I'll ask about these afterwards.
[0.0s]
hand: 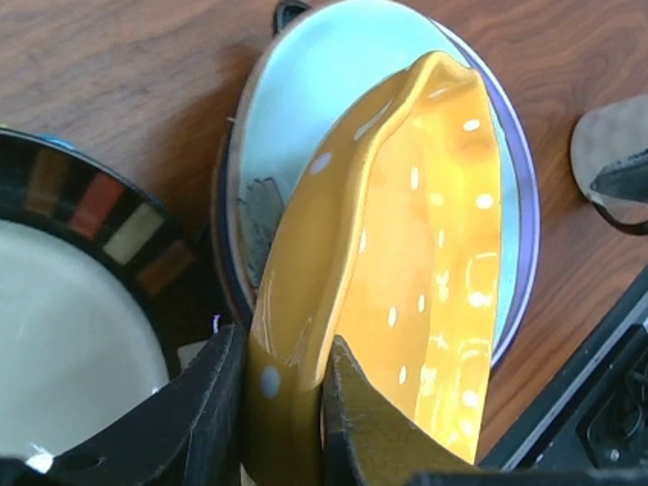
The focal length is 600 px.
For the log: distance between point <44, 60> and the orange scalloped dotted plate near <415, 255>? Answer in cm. About 19.1 cm.
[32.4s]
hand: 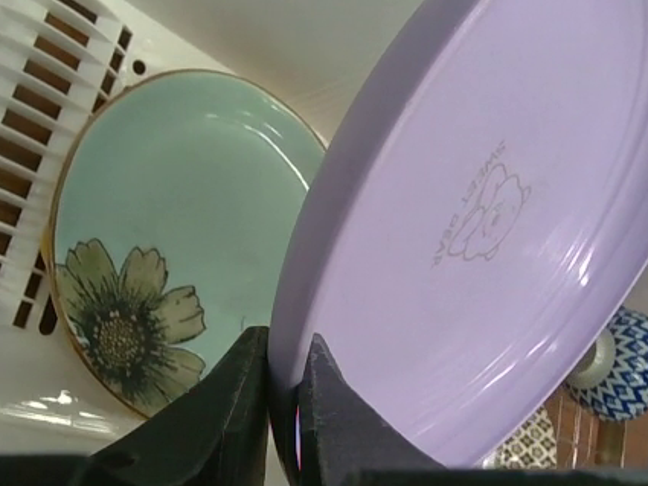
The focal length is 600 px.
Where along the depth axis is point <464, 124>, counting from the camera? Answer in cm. About 15.0 cm.
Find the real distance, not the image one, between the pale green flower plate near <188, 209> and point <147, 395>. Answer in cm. About 10.0 cm.
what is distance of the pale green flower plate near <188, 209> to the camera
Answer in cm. About 32.5 cm.
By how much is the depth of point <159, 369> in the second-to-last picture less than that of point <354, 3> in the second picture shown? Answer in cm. 6.0 cm.
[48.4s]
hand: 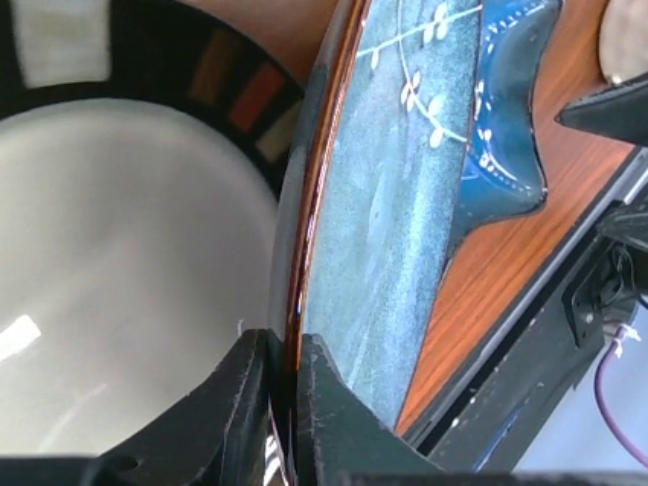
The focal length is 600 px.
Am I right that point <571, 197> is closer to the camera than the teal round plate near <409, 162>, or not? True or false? False.
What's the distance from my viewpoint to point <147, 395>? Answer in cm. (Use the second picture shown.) About 29.1 cm.
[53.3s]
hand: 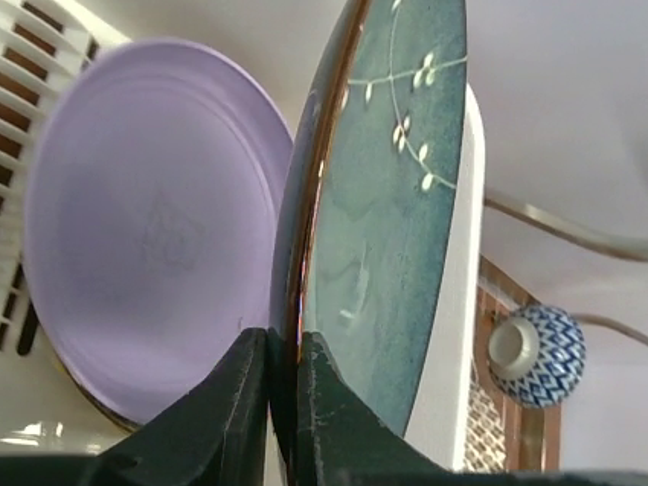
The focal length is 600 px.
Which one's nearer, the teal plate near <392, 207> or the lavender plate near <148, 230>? The teal plate.
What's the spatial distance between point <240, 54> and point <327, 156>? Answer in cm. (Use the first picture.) About 21.1 cm.
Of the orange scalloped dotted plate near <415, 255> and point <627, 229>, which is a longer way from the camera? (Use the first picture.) Point <627, 229>.
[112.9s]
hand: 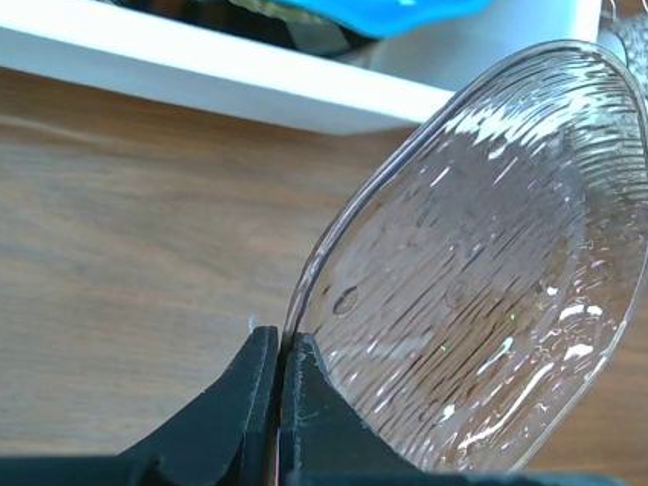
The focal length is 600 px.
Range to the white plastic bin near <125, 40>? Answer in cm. About 17.1 cm.
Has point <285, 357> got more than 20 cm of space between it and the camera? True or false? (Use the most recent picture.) False.
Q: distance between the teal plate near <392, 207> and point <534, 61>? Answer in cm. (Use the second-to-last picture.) About 24.2 cm.
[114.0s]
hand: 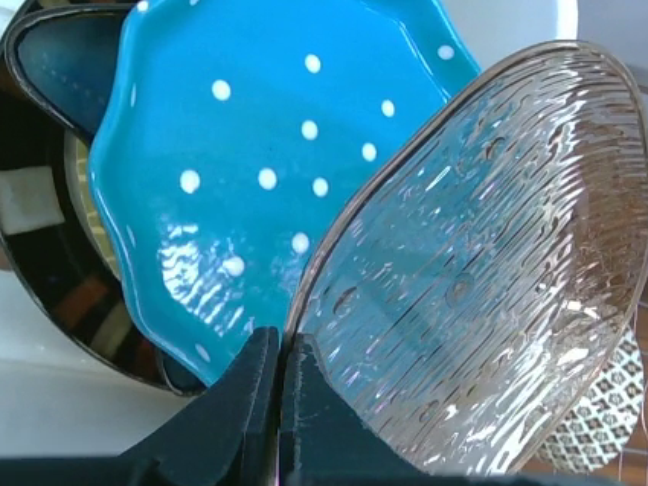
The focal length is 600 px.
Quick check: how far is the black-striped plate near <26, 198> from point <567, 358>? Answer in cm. About 22.0 cm.
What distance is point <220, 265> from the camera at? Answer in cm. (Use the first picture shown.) About 24.2 cm.
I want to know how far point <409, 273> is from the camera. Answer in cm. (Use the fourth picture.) About 22.6 cm.
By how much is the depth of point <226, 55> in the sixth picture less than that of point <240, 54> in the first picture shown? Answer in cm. 10.4 cm.
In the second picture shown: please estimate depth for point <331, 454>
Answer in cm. About 7.4 cm.
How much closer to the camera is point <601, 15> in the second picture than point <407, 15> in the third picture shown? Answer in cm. 2.8 cm.
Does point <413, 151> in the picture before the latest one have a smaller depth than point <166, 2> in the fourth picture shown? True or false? True.
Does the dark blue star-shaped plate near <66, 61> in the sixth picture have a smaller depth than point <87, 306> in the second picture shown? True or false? True.
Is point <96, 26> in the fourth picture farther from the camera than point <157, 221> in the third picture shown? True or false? True.
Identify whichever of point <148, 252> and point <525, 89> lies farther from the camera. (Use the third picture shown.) Point <525, 89>.
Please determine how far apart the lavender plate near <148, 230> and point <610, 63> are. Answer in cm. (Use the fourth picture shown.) About 30.7 cm.
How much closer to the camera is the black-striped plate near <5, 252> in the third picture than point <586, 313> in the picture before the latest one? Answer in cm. 4.1 cm.
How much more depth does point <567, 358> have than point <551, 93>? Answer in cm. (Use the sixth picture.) About 5.2 cm.
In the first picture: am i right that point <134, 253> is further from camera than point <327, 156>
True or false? True.
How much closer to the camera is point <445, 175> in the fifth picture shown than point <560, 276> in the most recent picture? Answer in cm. 4.3 cm.
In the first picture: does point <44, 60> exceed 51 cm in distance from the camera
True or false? False.
